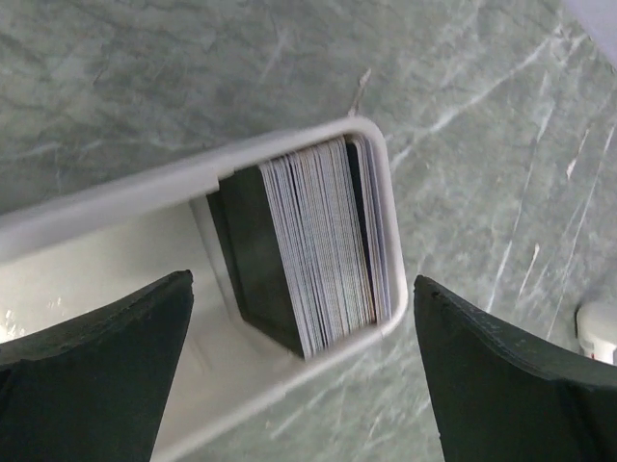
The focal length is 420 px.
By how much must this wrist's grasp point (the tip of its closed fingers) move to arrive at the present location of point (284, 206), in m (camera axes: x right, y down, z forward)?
(-0.006, -0.027, 0.003)

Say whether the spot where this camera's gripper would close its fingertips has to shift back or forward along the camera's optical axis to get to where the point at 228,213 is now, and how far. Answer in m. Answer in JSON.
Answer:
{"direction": "forward", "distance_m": 0.033}

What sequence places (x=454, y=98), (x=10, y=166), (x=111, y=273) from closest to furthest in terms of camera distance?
(x=10, y=166) → (x=111, y=273) → (x=454, y=98)

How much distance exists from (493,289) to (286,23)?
0.250 metres

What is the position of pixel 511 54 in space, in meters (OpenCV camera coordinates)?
(0.135, -0.118, 0.272)

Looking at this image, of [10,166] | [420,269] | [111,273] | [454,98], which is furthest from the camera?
[420,269]

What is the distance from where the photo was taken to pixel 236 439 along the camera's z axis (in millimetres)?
240

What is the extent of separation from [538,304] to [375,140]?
29.0cm

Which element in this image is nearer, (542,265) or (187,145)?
(187,145)

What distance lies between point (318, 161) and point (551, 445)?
0.376ft

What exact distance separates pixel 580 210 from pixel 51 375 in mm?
410

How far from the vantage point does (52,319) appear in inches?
6.88

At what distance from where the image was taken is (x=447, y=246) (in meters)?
0.288

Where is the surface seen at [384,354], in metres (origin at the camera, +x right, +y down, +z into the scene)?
(0.052, 0.085, 0.283)

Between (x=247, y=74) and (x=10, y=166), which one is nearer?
(x=10, y=166)

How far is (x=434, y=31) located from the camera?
237mm

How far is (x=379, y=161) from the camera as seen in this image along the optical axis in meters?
0.165

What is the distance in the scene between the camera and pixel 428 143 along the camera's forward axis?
0.839ft

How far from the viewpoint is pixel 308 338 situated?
0.170 metres

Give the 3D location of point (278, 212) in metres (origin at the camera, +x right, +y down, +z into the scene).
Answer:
(-0.011, -0.007, 0.152)

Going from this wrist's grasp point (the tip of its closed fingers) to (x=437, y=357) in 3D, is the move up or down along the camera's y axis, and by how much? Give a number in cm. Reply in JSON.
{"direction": "down", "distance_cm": 1.8}

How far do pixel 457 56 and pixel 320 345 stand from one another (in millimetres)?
192

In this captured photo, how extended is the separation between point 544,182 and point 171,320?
30.9 centimetres

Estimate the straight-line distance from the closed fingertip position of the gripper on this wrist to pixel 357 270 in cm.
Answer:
3.4

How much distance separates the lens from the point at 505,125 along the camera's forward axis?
28.6cm

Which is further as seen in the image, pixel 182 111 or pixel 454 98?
pixel 454 98

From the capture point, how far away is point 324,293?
170 millimetres
